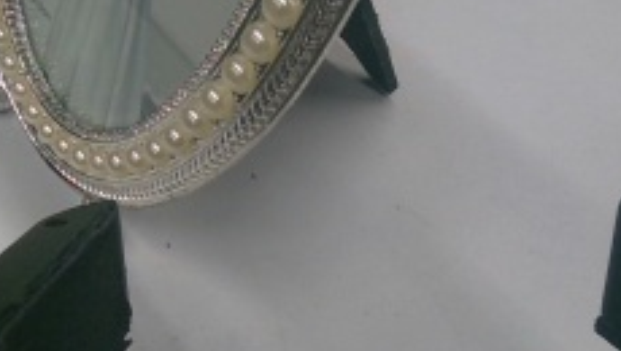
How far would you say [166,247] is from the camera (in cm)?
16.3

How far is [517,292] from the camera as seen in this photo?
0.583 feet

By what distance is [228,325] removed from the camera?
15.4 cm

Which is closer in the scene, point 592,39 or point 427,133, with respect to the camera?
point 427,133

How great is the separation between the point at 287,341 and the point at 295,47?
8.5 cm

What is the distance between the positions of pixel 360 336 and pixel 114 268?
0.287 ft

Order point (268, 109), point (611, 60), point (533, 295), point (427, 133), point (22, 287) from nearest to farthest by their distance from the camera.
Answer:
point (22, 287) → point (268, 109) → point (533, 295) → point (427, 133) → point (611, 60)

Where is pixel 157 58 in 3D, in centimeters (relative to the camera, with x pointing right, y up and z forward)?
(-3.3, 2.6, 12.9)

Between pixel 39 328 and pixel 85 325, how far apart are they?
12 millimetres

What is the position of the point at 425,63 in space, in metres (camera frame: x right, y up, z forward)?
(0.045, 0.044, 0.230)

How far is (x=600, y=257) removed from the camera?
7.60 inches

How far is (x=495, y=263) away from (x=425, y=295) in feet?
0.09

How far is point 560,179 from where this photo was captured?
0.21m

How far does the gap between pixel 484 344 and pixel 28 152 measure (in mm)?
143

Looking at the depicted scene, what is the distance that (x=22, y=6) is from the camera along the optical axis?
0.16 metres

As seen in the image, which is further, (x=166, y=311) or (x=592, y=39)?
(x=592, y=39)

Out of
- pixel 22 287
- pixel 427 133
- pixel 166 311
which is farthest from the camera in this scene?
pixel 427 133

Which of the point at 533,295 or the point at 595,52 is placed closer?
the point at 533,295

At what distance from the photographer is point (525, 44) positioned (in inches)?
9.89

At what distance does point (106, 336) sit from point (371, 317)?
91 mm

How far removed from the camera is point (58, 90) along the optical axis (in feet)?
0.51

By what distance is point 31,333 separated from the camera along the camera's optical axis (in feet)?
0.22

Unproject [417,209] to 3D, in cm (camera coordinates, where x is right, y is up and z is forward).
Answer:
(3.4, -1.1, 18.9)
